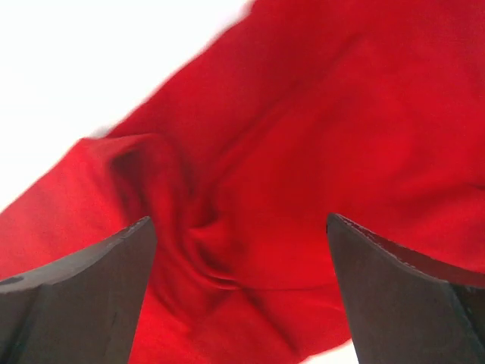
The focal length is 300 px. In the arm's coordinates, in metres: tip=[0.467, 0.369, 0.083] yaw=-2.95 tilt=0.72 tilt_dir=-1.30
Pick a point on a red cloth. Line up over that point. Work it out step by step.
Red cloth: pixel (322, 108)
Where the gripper would land: (247, 198)
Gap right in the image: about 0.048 m
Gap up in the image: about 0.059 m
Image right, in the arm's axes = (cos(yaw), sin(yaw)) = (cos(-2.95), sin(-2.95)) = (-0.982, -0.190)
Image up, in the arm's axes = (-sin(yaw), cos(yaw)) = (0.190, -0.982)
Move = gap right * image right + gap up * image up = 0.048 * (-0.982, -0.190) + 0.059 * (0.190, -0.982) = (-0.036, -0.067) m
New position = tip + move = (0.467, 0.369) + (-0.036, -0.067) = (0.431, 0.302) m
Distance to move = sqrt((-0.036)^2 + (-0.067)^2) = 0.076 m
Lined up before the move (within 0.02 m)? 0.076 >= 0.02, so no
